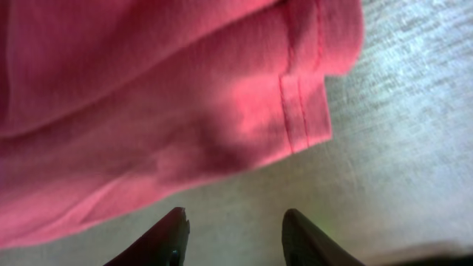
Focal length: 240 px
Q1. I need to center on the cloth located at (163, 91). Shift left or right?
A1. left

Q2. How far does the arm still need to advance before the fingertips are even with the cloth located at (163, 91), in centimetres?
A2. 0.9

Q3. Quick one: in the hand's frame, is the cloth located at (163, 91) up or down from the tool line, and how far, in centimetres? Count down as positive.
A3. -5.0

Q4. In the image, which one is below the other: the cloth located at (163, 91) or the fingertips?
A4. the fingertips

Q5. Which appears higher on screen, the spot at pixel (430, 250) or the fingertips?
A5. the fingertips

